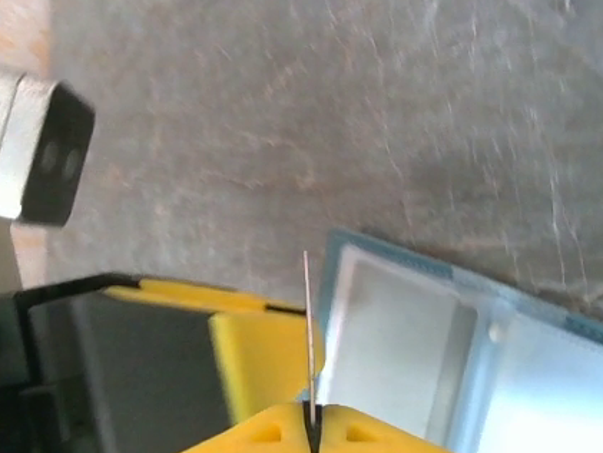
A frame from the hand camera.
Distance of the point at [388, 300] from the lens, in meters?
0.202
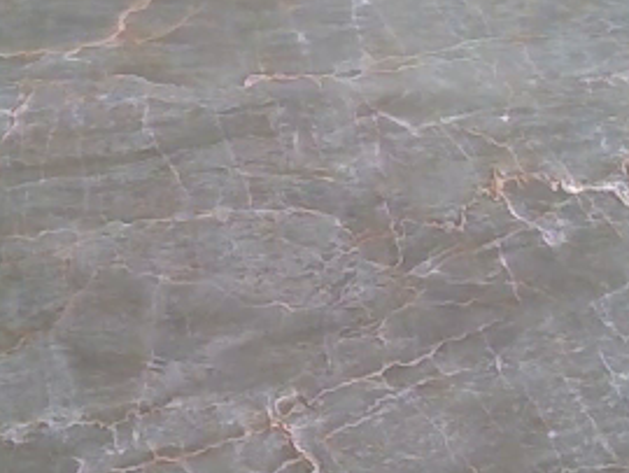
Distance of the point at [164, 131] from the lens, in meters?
0.260
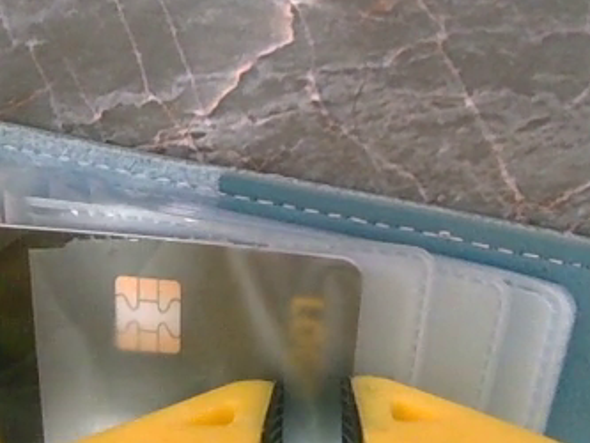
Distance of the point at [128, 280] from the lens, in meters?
0.088
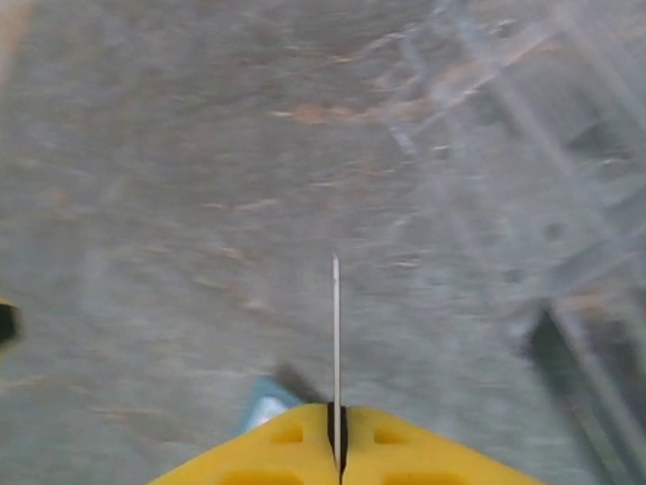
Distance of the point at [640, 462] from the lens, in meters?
0.183
